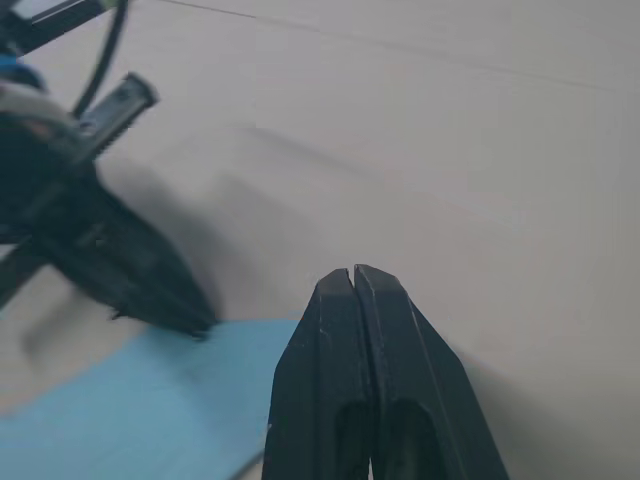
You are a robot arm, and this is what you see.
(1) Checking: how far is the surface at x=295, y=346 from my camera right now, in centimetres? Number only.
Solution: 6.9
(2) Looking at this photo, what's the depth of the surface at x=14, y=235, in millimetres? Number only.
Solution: 143
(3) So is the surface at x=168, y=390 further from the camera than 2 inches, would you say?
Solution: yes
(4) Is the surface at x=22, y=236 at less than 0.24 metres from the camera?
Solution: yes
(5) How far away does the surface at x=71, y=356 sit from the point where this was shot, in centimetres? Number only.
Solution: 15.3
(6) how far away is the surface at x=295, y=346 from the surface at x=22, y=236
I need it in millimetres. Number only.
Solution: 130
